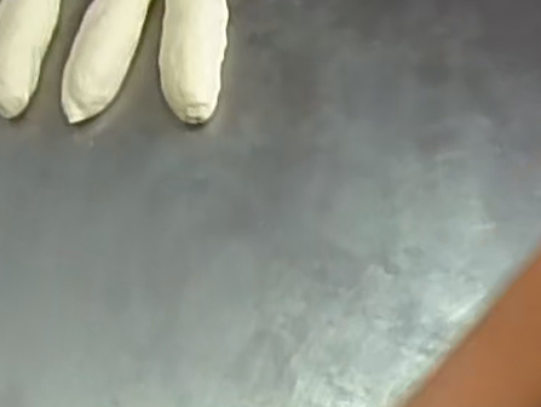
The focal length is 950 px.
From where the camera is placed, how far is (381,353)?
1.803 ft

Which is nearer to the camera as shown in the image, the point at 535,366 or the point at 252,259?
the point at 535,366

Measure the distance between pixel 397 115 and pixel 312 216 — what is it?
0.10 metres

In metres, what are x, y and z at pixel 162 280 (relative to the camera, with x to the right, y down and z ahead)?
(-0.066, 0.047, 0.583)

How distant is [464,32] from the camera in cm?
65.4

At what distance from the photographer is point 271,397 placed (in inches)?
21.59

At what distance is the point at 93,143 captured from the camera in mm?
634

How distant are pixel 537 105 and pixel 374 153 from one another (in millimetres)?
111

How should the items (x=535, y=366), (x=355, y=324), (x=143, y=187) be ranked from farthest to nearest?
(x=143, y=187)
(x=355, y=324)
(x=535, y=366)

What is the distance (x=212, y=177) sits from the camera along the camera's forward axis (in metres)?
0.62

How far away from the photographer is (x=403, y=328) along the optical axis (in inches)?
21.82

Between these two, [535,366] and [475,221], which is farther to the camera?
[475,221]

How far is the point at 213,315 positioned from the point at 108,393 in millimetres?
75

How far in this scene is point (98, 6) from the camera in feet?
2.21

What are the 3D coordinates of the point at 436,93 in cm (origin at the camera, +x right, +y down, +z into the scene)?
(11.2, -7.4, 63.6)

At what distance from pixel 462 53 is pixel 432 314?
0.635 feet

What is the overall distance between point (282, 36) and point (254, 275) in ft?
0.61

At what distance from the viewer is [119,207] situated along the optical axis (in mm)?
607

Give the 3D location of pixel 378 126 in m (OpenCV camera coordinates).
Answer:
(0.071, -0.051, 0.628)

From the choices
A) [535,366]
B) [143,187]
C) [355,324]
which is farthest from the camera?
[143,187]

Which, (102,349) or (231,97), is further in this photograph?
(231,97)

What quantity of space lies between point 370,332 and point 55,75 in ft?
0.96

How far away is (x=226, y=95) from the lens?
641 mm
